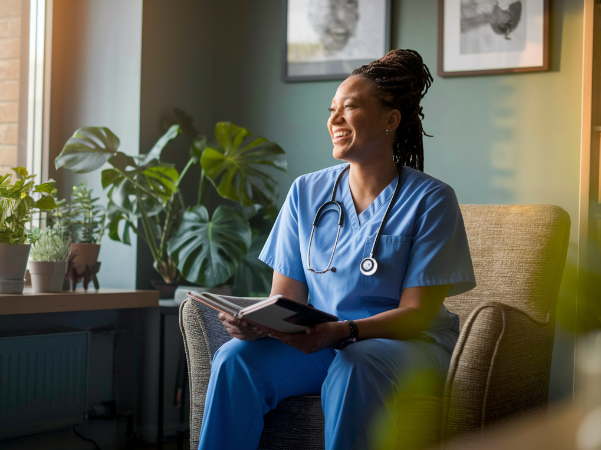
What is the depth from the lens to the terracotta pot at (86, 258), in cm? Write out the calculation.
Edges: (69, 253), (98, 253)
Actual span parallel to the image plane ≈ 9.7 cm
Span in pixels = 98 − 69 = 29 px
Focal length ≈ 640 px
Distance = focal length × actual span ÷ span in pixels = 640 × 9.7 ÷ 29 = 214.1 cm
